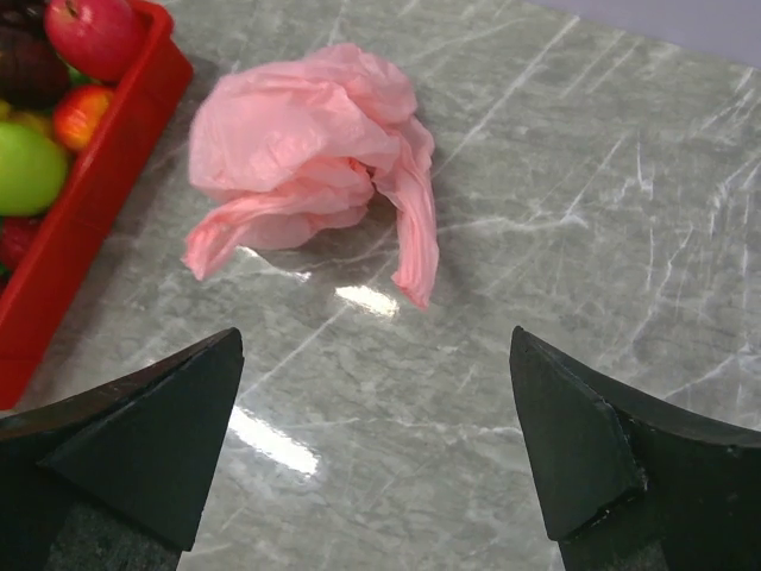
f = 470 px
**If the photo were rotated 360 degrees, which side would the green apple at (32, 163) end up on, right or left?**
left

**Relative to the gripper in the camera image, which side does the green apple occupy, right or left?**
left

